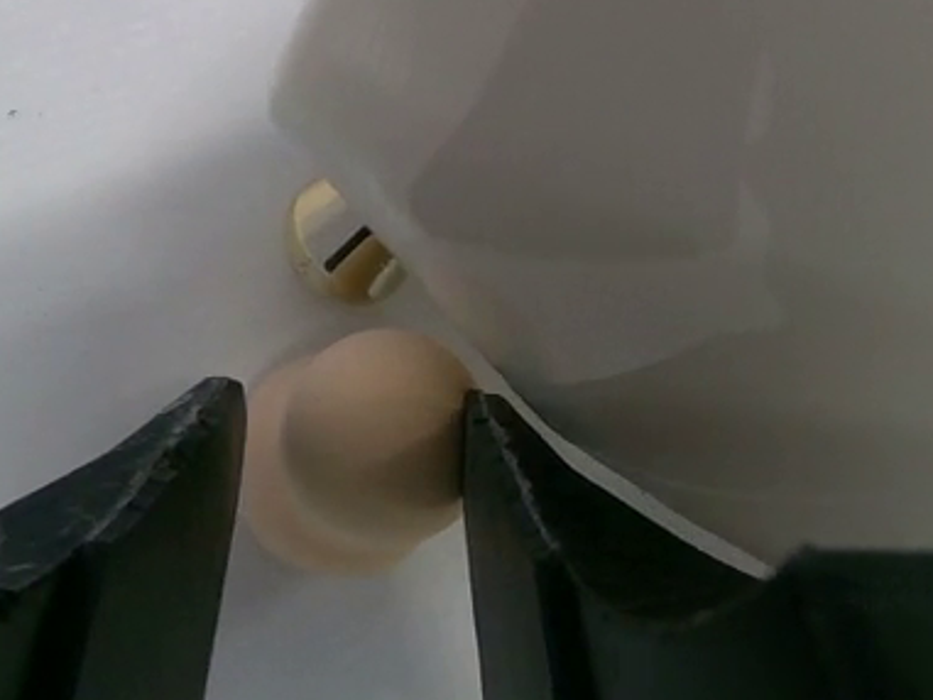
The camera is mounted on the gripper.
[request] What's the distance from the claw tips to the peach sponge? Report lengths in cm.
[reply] approximately 0.5 cm
